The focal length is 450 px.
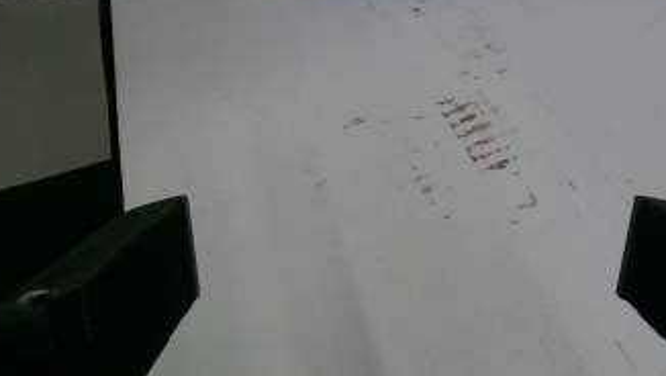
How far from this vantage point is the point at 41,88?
1339mm

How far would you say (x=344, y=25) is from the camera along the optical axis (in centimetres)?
38.4

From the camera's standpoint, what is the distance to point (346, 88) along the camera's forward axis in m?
0.341

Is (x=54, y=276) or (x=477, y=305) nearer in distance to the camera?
(x=54, y=276)

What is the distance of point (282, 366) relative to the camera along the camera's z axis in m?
0.229

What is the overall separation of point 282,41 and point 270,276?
210mm

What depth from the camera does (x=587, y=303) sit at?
235 mm

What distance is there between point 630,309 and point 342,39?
28.5cm

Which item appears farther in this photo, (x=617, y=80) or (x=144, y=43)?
(x=144, y=43)

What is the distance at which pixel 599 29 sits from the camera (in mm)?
366

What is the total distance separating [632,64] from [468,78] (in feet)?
0.451

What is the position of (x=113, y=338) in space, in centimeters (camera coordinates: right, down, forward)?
(-3.3, 2.3, 7.0)

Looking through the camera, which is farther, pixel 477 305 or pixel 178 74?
pixel 178 74

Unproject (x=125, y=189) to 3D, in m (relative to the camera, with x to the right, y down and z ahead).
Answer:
(-0.134, 0.001, 0.299)

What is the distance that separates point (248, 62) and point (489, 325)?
0.266 m

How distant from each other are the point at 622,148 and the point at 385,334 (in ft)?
0.694

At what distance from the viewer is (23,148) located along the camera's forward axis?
1.205 metres

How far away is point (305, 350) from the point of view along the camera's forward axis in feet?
0.764

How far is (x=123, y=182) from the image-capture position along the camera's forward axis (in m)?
0.302

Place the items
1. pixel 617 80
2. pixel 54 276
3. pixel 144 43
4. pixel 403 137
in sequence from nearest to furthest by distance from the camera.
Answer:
pixel 54 276 → pixel 403 137 → pixel 617 80 → pixel 144 43

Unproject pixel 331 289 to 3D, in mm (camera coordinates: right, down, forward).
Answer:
(0, 57, 251)

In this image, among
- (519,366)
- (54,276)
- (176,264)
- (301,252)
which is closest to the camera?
(54,276)

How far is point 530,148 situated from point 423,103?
8.3 centimetres
